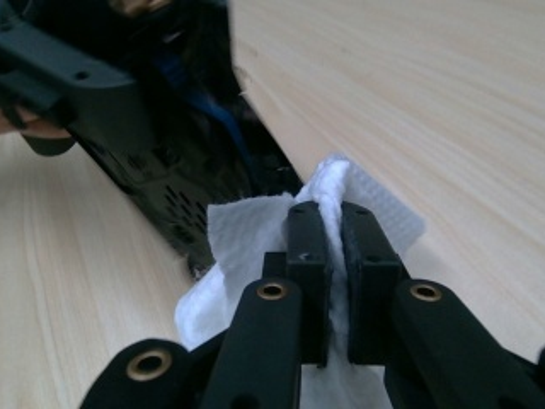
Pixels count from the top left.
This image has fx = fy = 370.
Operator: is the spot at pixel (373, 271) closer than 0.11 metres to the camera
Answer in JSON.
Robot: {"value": true}
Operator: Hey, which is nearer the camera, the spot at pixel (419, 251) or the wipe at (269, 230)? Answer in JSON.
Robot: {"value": "wipe at (269, 230)"}
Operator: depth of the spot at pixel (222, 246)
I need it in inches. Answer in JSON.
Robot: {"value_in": 3.9}
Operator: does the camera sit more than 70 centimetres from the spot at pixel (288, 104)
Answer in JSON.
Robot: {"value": false}
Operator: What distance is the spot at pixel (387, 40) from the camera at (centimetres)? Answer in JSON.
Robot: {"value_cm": 30.3}
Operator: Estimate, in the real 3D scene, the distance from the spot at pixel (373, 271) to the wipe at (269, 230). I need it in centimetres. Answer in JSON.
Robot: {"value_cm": 3.5}
